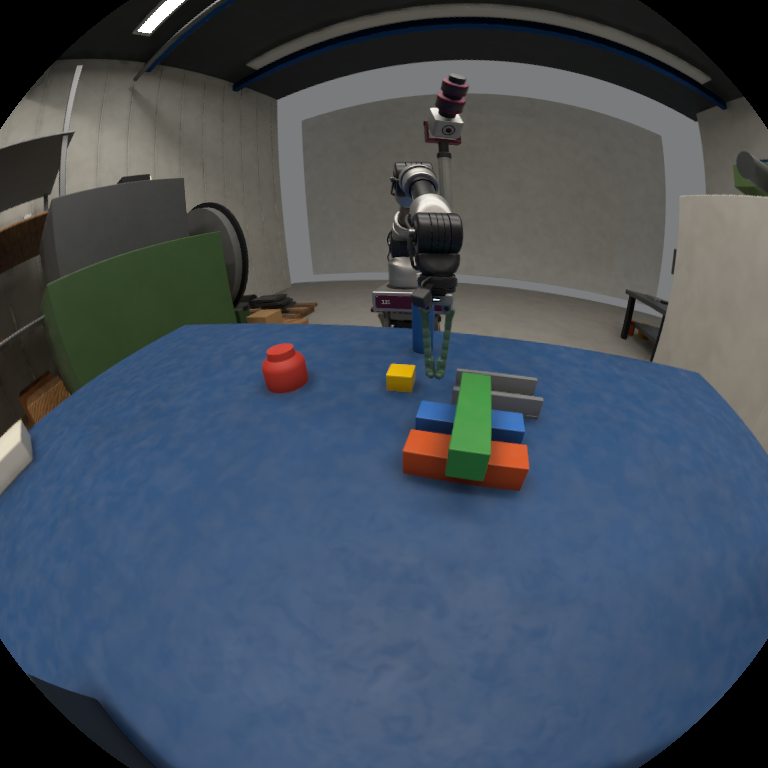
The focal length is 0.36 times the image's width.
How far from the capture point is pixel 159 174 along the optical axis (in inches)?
110.05

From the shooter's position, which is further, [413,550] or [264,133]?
[264,133]

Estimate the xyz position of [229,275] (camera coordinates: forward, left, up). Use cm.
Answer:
(241.8, 159.8, 112.2)

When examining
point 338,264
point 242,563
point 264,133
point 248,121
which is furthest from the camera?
point 338,264

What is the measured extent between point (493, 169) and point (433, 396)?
8837 millimetres

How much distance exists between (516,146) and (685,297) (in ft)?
24.73

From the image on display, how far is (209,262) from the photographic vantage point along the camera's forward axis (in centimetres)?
192.3

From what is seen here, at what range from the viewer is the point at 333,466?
1.389 feet

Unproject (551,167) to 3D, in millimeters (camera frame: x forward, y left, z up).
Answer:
(5291, -4879, 6307)

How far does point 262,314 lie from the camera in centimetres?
270.6

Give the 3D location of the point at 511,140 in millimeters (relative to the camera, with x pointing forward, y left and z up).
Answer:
(5260, -3710, 7085)

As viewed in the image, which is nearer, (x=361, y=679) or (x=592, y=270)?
(x=361, y=679)

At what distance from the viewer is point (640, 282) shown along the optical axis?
5.83 metres

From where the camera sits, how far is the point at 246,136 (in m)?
4.24

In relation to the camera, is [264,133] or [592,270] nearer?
[264,133]

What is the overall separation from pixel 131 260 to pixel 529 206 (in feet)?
29.35

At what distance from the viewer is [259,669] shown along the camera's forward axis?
0.15 meters

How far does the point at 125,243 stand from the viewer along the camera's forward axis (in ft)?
4.24

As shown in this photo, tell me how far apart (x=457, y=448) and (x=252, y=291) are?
7.07 meters

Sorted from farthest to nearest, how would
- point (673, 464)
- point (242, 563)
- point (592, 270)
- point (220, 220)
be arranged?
1. point (592, 270)
2. point (220, 220)
3. point (673, 464)
4. point (242, 563)

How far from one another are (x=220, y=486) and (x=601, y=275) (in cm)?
991.7

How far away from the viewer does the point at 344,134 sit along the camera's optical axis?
6.49 m

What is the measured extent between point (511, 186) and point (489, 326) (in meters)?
5.88
